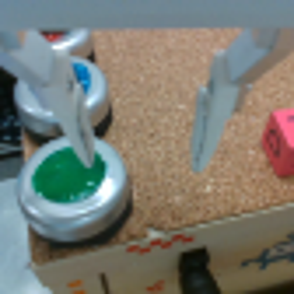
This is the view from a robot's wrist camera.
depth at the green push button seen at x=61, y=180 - 22.2 cm
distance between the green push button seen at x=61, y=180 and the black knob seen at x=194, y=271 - 13.7 cm
